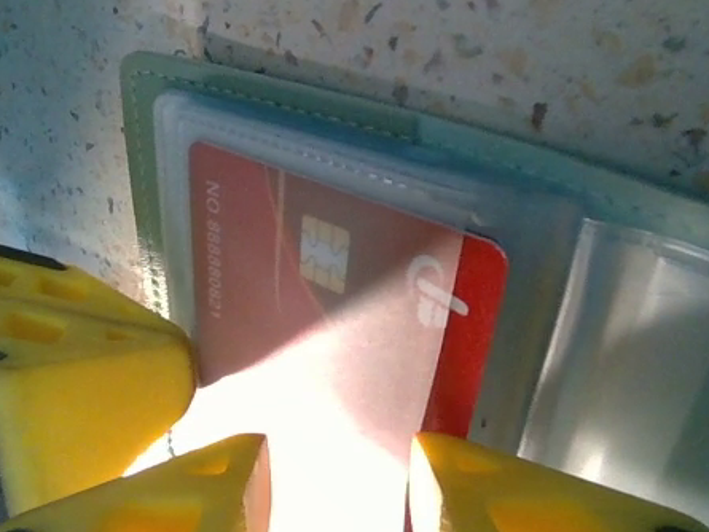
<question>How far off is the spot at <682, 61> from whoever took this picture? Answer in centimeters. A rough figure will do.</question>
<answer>approx. 7 cm</answer>
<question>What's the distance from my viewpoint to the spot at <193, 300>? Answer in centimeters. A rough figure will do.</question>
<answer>approx. 12 cm</answer>
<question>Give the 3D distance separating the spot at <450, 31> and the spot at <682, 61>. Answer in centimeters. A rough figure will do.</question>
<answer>approx. 3 cm</answer>
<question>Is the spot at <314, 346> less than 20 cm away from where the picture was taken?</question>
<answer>yes</answer>
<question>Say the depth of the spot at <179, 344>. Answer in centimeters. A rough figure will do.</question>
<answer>approx. 12 cm</answer>
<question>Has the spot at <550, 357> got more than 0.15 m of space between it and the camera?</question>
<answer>no</answer>
